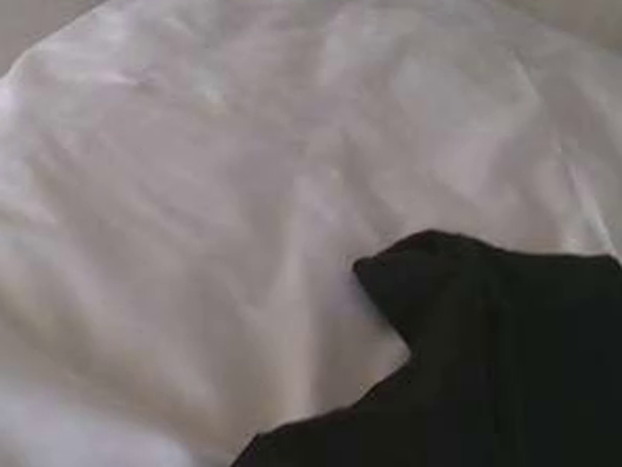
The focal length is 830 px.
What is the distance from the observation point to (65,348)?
281mm

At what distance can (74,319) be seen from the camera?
297mm

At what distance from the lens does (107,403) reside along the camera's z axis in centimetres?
25.8

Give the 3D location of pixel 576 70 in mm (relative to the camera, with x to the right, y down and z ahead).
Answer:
(340, -207, 1105)

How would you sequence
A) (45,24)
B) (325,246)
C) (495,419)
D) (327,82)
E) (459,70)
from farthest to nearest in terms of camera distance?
(45,24), (459,70), (327,82), (325,246), (495,419)

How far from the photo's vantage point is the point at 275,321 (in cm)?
34.6

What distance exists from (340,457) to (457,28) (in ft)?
2.80

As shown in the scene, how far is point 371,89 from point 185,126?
26.9cm

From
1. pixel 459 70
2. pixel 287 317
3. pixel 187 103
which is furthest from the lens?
pixel 459 70

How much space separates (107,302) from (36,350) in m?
0.05

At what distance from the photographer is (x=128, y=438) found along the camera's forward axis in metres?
0.25

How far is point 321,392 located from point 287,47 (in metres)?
0.49

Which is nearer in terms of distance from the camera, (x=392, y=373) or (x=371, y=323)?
(x=392, y=373)

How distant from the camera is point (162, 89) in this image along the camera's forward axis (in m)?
0.54

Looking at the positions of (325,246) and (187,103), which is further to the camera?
(187,103)

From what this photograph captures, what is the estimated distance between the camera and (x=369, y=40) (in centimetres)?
85.7

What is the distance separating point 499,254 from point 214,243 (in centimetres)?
16.7

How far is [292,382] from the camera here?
31.7 cm

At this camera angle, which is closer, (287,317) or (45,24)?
(287,317)

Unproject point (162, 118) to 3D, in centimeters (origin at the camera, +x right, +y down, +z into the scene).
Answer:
(-8.7, -6.6, 48.6)

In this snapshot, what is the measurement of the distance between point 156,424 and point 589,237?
0.38 metres

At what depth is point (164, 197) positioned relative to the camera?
1.312ft

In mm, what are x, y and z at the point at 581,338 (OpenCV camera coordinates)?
(130, 51, 403)
